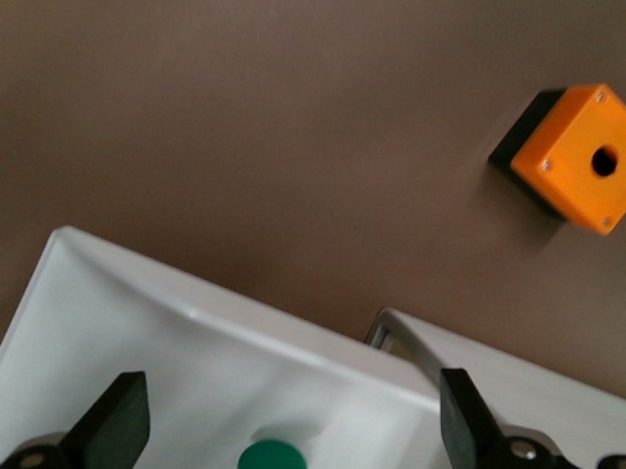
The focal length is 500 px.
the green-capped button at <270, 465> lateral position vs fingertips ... 0.02 m left
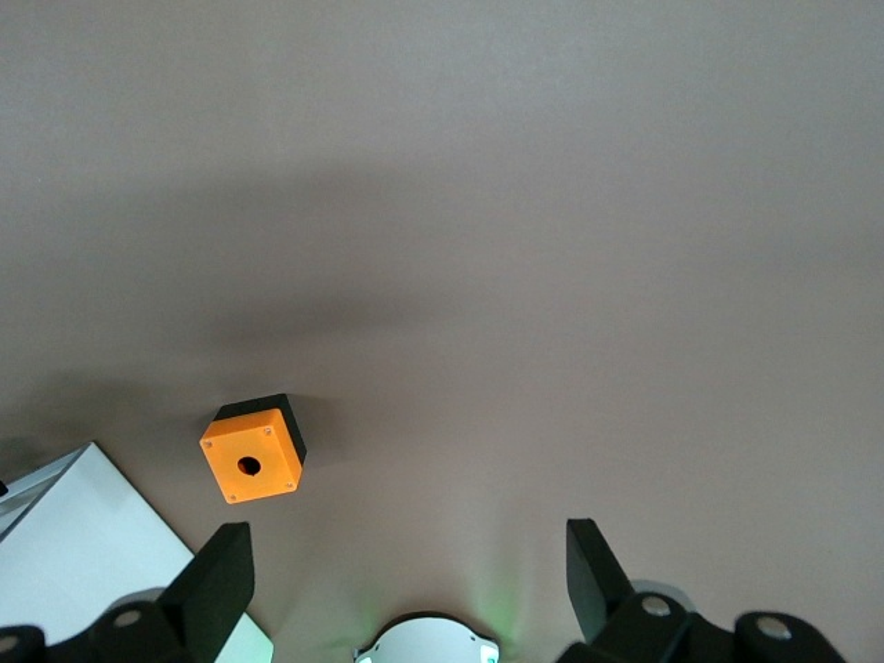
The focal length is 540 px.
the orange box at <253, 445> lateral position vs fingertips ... 0.17 m left
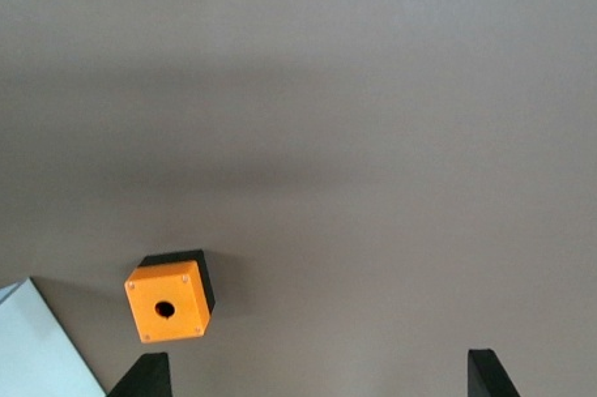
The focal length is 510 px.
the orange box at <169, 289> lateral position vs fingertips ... 0.18 m left
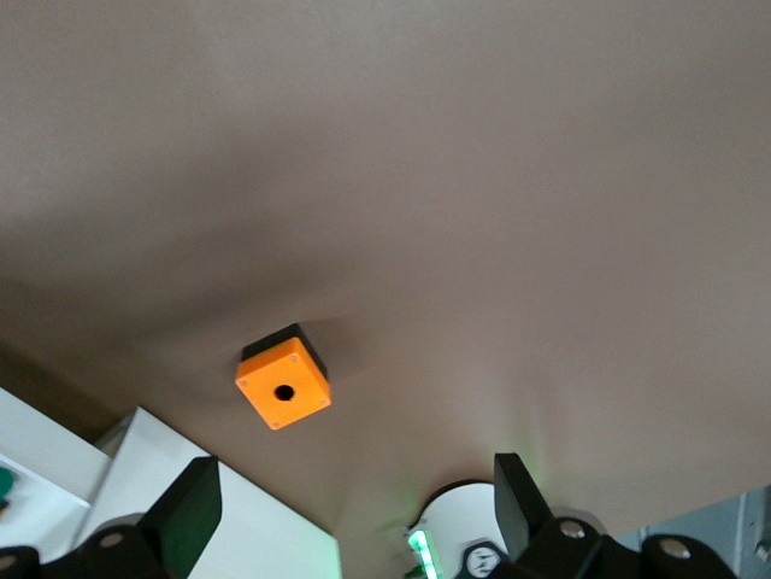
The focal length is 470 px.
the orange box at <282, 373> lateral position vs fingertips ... 0.09 m left
